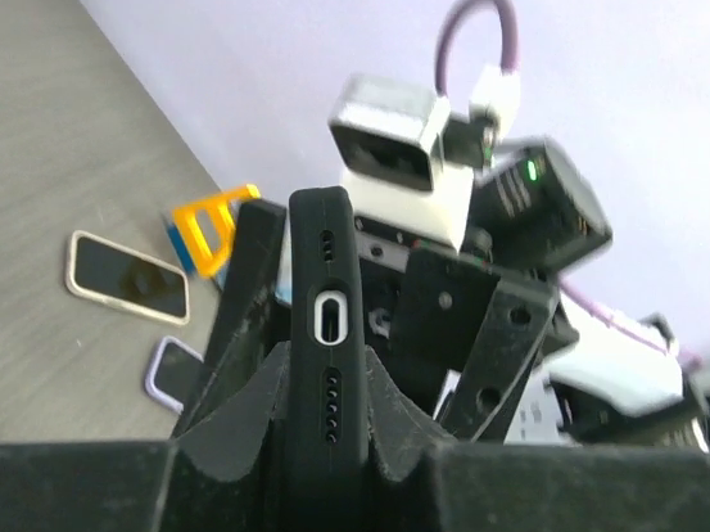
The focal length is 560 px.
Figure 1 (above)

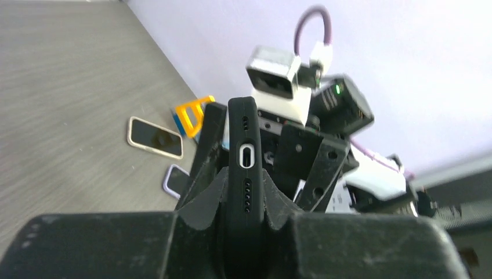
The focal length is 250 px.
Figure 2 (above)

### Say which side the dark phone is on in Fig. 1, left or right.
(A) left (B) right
A

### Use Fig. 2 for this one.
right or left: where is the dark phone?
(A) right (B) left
B

